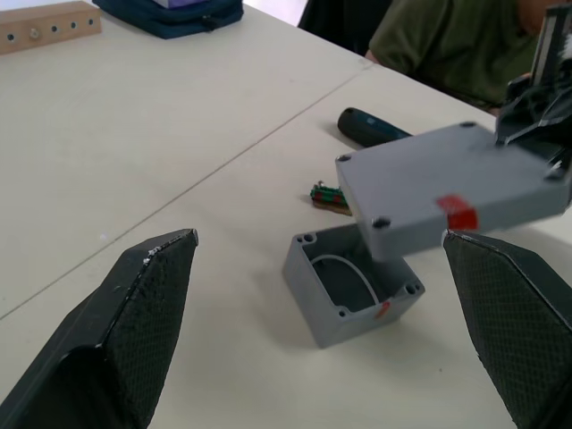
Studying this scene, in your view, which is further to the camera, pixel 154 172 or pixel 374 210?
pixel 154 172

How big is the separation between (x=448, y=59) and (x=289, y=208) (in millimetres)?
738

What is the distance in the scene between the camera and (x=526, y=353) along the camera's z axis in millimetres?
66

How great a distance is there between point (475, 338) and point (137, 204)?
283 millimetres

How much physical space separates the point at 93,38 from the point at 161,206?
0.35 metres

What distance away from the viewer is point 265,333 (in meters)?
0.24

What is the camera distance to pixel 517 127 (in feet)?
0.56

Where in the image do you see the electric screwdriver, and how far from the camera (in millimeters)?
(371, 128), 435 millimeters

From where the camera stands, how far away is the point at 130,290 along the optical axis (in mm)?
64

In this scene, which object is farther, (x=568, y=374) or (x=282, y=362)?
(x=282, y=362)

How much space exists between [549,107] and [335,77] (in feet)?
1.51

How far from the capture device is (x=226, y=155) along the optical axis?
0.38 meters

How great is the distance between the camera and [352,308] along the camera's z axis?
0.27 metres

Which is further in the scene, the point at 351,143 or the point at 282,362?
the point at 351,143

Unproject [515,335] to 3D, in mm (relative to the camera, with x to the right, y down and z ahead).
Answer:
(46, 25, 69)

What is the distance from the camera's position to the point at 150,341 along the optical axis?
0.07 meters

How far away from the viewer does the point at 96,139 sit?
0.35m

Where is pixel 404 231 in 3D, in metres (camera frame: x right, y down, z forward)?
(0.051, 0.009, 0.150)
